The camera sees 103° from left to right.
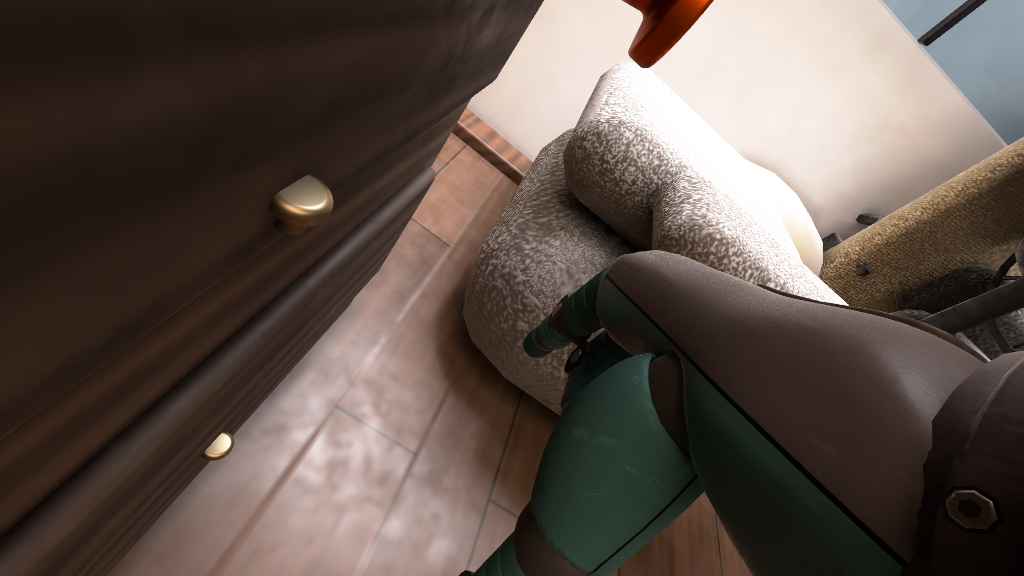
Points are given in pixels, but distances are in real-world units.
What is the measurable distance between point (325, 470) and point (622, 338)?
1.867ft

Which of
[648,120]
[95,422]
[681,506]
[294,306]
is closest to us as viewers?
[681,506]

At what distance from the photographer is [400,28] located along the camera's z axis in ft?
0.43

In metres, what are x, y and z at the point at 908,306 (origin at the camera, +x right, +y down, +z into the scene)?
(1.034, 0.048, 1.067)

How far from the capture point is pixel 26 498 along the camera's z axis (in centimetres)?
15.6

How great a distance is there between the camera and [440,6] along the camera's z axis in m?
0.15

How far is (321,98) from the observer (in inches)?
4.59

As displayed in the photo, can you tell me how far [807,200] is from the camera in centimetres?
123.2

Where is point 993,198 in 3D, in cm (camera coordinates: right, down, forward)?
(108.4, -20.1, 92.1)

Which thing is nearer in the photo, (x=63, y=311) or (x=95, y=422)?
(x=63, y=311)

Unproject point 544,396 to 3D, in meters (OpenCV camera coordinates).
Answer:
(0.056, 0.187, 0.704)

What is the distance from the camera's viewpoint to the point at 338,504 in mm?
534

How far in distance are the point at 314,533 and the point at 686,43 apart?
1.31 m

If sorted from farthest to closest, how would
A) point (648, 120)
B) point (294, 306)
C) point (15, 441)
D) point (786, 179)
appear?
1. point (786, 179)
2. point (648, 120)
3. point (294, 306)
4. point (15, 441)

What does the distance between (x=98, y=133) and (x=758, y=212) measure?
0.81 meters

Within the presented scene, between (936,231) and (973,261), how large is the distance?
132 millimetres

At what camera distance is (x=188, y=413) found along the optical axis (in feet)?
0.69

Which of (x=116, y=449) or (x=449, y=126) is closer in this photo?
(x=116, y=449)

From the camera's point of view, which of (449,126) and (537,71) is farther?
(537,71)

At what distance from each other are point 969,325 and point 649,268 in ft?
3.74

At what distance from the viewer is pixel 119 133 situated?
0.07 meters

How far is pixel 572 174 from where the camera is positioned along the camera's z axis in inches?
24.19

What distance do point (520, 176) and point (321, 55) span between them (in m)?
1.18
